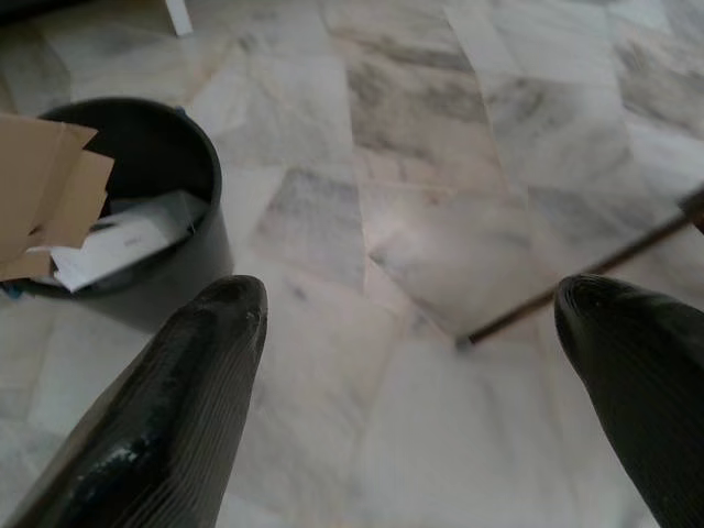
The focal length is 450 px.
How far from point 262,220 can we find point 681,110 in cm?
99.1

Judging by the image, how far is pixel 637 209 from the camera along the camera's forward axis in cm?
92.2

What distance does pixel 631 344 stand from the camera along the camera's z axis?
73 millimetres

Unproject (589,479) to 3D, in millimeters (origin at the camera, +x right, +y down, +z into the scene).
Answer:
(389, 362, 725)

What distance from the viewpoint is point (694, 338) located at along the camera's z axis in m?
0.064

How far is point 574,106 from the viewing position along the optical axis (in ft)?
3.331

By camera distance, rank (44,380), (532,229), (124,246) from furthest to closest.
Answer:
(532,229), (44,380), (124,246)

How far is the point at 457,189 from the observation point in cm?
91.6

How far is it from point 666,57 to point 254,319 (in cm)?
137.7

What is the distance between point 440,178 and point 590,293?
0.865 meters

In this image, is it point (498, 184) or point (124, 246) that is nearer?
point (124, 246)

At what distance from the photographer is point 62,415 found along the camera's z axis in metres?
0.704

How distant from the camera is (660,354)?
6.7cm

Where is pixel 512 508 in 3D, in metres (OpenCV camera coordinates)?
(0.252, 0.395, 0.697)

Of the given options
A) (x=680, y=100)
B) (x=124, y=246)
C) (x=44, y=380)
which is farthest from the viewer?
(x=680, y=100)

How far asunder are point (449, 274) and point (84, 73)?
0.876m

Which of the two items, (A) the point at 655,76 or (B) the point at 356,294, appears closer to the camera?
(B) the point at 356,294

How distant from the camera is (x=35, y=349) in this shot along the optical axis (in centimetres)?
74.5

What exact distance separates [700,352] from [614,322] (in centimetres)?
1.6

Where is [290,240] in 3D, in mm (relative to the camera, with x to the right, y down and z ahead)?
(-115, -33, 846)

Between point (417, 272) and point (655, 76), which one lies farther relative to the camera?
point (655, 76)

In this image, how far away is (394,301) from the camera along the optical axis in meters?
0.816

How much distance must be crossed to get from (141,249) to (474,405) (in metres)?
0.587
